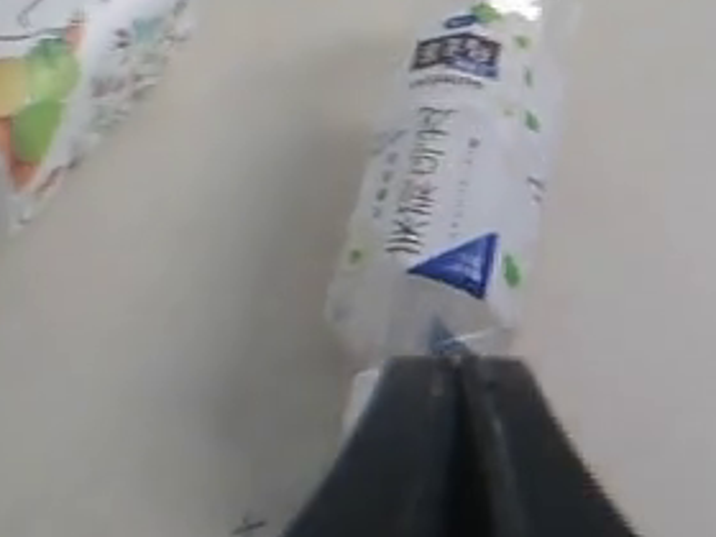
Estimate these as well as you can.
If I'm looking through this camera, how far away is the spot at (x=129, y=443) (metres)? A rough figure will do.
Roughly 0.40 m from the viewpoint.

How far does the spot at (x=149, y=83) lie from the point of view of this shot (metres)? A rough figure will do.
Roughly 0.46 m.

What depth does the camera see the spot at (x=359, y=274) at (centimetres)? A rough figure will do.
It's roughly 38 cm from the lens.

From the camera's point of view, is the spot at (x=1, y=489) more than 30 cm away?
Yes.

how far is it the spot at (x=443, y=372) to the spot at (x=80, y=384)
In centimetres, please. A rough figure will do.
Straight line: 31 cm.

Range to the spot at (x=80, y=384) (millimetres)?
Depth: 410 mm.

